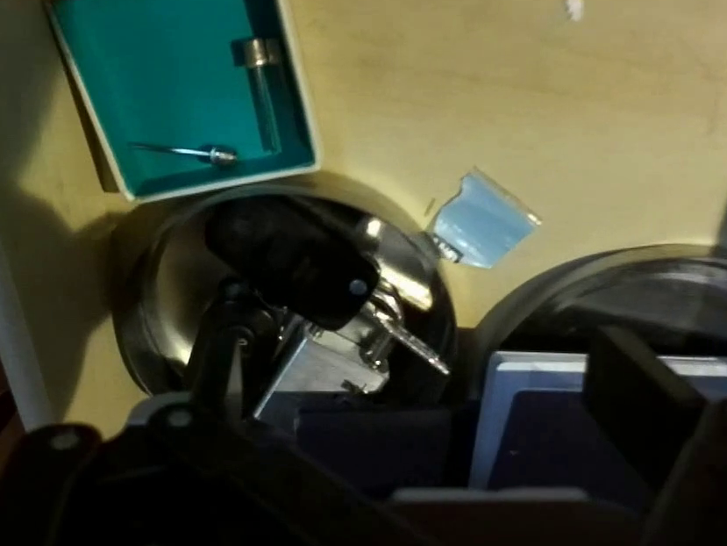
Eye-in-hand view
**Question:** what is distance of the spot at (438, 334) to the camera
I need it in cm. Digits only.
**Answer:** 25.4

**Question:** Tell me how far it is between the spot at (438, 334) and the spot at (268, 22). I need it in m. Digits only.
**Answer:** 0.130

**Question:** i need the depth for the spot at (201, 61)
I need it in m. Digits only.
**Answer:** 0.205

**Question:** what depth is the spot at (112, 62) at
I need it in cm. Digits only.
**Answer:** 20.4

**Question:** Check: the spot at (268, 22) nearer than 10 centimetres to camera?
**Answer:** no

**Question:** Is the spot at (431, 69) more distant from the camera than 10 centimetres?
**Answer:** yes

